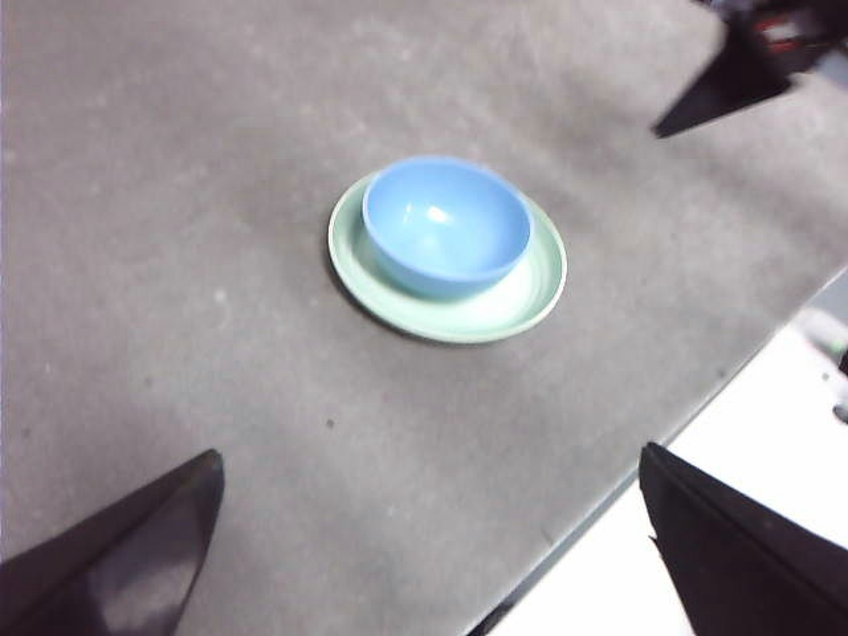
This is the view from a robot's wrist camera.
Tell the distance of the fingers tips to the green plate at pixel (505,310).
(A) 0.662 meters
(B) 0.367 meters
B
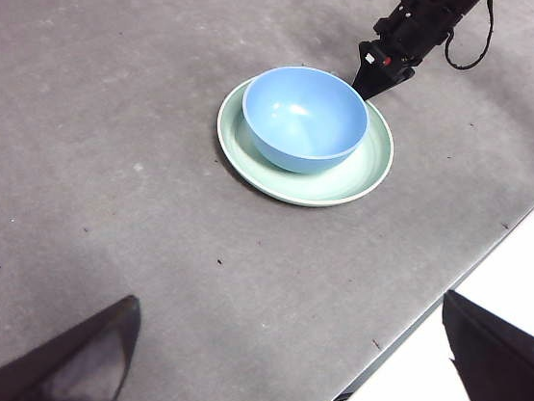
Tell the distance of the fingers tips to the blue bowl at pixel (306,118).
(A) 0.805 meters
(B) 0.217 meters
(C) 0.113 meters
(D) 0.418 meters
D
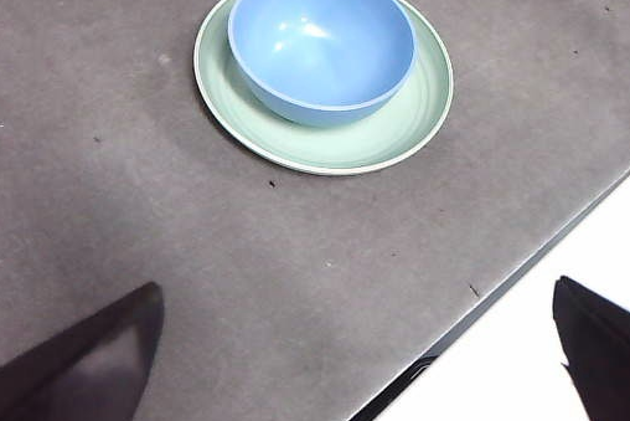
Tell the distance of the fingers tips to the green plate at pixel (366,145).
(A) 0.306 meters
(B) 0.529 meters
A
